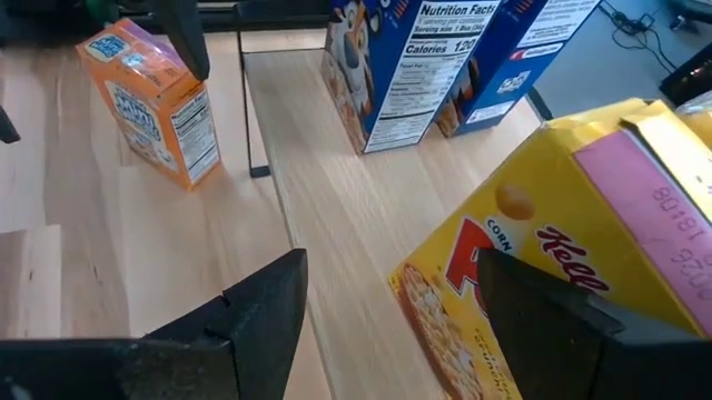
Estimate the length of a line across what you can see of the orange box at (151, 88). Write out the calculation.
Physical size ~ 13.5 cm
Opposite edges: (115, 23), (201, 178)
Size in the image = sqrt((201 - 115)**2 + (178 - 23)**2) = 177 px
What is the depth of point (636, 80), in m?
2.171
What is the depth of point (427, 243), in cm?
13.3
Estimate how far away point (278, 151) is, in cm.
20.3
